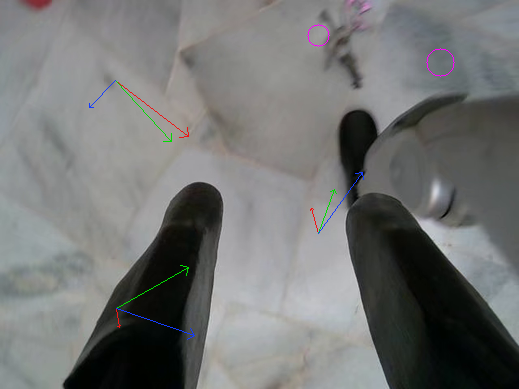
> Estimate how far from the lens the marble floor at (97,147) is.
65.9 cm.
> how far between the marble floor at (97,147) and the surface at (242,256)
36.4 cm.
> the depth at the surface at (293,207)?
63.4 cm.
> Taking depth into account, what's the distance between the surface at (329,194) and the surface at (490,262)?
33.0 cm.
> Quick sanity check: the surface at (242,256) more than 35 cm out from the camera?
Yep.
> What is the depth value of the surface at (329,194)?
62.1 cm.
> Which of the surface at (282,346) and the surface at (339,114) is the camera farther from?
The surface at (282,346).
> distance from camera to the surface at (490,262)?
61.5 cm.
